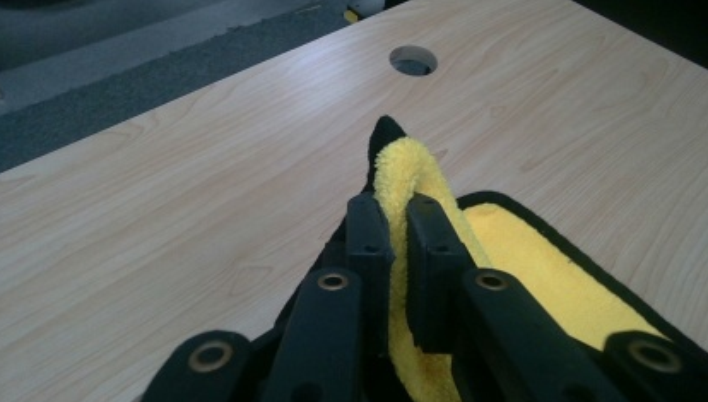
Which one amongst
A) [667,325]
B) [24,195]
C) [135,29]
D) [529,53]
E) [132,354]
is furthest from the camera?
[135,29]

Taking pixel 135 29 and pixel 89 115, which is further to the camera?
pixel 135 29

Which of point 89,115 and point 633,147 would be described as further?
point 89,115

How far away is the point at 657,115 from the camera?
351 mm

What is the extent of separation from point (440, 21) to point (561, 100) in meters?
0.159

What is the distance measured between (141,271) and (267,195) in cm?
9.7

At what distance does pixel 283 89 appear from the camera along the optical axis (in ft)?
1.113

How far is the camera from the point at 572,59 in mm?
391

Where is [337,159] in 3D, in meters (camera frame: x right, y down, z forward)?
(-0.013, -0.033, 0.298)

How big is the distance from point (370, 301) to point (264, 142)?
0.819 ft

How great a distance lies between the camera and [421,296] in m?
0.079

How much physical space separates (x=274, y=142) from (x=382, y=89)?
11.6 cm

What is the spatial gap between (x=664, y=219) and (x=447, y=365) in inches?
11.59

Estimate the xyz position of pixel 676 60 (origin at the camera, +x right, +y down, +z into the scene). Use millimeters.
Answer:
(349, -152, 401)

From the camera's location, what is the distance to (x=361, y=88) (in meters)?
0.346

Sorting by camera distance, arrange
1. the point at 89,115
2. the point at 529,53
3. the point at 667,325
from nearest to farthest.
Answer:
the point at 667,325 < the point at 529,53 < the point at 89,115

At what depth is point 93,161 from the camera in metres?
0.283

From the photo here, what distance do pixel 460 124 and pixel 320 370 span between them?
308 millimetres

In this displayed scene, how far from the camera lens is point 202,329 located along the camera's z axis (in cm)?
22.1

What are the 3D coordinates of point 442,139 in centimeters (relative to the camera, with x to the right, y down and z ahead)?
(7.5, -5.3, 31.7)

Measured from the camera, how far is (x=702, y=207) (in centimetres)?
29.3

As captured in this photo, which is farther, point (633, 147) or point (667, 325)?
point (633, 147)

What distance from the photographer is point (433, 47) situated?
1.275ft
